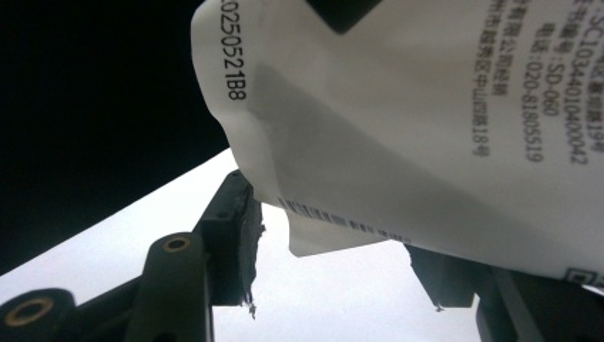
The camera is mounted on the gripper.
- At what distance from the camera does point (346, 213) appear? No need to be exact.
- 68 millimeters
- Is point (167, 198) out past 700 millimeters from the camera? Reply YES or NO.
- NO
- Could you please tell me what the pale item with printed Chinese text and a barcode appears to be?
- It appears to be a packet or pouch with printed product information on it.
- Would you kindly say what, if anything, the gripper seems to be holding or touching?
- Possibly the printed packet.
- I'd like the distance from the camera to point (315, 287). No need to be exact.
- 234 millimeters
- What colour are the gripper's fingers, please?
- Black.
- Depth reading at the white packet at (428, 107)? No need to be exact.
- 55 millimeters
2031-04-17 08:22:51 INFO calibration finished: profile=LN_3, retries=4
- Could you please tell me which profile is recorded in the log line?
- The profile recorded in the log line is LN_3.
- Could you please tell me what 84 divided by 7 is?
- 84 divided by 7 is 12.
